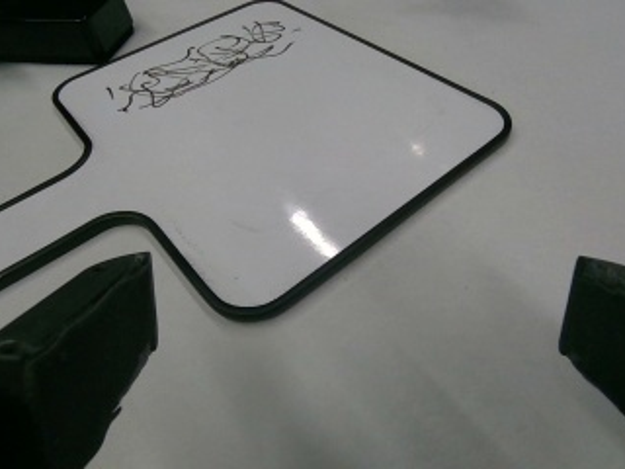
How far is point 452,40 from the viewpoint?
0.252m

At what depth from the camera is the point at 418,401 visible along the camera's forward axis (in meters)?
0.126

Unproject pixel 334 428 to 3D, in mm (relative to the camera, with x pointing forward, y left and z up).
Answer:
(123, -7, -57)

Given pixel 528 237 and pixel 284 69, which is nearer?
pixel 528 237

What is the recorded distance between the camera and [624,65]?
223 mm

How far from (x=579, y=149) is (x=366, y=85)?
0.345ft

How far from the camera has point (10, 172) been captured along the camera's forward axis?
0.675ft

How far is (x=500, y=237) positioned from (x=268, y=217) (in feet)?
0.296

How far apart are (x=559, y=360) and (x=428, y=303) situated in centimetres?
4.3

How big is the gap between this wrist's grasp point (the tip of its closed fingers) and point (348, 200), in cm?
6.5

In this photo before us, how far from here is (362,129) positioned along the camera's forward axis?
0.200 metres

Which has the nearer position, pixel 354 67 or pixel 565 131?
pixel 565 131

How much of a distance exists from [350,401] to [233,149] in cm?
12.4

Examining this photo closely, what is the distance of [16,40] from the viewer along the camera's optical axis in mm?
261

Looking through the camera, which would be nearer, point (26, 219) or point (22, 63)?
point (26, 219)

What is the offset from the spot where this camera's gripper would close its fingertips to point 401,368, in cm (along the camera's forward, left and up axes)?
(2.1, -1.9, -3.6)

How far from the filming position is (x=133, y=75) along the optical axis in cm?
24.7

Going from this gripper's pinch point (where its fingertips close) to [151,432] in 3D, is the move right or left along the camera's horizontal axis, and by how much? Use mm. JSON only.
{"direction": "left", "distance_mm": 57}

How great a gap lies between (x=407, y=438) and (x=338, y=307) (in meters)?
0.046

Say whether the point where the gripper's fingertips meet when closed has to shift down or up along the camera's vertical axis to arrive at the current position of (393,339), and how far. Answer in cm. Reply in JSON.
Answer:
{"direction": "down", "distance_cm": 2.8}

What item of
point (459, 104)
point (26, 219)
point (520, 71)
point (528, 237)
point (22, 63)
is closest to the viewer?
point (528, 237)

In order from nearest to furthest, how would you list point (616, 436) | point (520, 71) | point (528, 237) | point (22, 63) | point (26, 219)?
point (616, 436) < point (528, 237) < point (26, 219) < point (520, 71) < point (22, 63)

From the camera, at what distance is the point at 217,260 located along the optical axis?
160 mm

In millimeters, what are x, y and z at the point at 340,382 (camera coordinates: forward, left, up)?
(132, -9, -46)

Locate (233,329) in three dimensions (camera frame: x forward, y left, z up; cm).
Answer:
(14.5, 2.7, -3.2)

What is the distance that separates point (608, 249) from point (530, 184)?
3.8cm

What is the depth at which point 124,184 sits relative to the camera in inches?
7.48
